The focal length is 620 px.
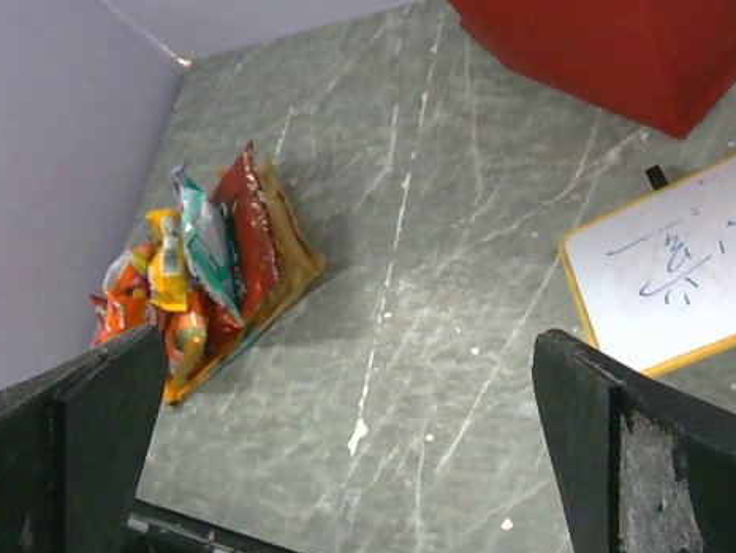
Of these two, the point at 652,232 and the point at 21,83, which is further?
the point at 21,83

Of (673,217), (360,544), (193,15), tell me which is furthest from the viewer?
(193,15)

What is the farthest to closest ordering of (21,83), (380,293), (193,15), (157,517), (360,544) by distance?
1. (193,15)
2. (21,83)
3. (157,517)
4. (380,293)
5. (360,544)

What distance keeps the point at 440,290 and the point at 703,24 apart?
338 mm

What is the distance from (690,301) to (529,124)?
1.037 ft

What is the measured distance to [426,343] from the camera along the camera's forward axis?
2.121ft

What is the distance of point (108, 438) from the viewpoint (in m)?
0.12

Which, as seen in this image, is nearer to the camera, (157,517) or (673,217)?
(673,217)

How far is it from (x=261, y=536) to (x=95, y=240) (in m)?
0.56

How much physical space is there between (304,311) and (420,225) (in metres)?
0.17

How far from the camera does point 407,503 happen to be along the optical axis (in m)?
0.59

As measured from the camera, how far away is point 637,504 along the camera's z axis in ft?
0.31

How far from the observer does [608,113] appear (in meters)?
0.63

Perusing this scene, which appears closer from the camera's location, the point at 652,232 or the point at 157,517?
the point at 652,232

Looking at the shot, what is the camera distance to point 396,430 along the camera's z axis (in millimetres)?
629

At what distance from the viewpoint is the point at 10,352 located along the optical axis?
34.55 inches

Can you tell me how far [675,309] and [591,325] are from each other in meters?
0.06

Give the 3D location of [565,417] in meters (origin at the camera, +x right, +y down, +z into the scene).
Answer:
(0.041, 0.029, 0.129)

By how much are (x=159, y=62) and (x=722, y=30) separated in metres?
0.89

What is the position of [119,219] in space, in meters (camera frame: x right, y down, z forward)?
(-0.408, -0.094, 1.019)

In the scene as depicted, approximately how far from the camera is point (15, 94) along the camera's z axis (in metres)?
0.88

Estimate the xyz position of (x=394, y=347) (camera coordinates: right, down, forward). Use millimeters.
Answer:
(29, 75, 665)

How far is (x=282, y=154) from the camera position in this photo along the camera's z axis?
2.863 ft
